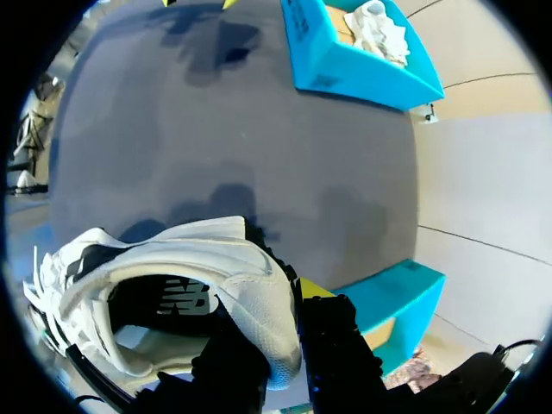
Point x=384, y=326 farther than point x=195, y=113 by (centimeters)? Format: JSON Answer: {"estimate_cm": 21.7}
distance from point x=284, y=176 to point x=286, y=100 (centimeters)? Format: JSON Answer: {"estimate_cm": 13.6}
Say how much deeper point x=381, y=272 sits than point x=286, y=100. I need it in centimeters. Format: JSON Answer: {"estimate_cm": 11.6}
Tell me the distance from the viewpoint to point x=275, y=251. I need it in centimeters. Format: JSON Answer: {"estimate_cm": 30.5}
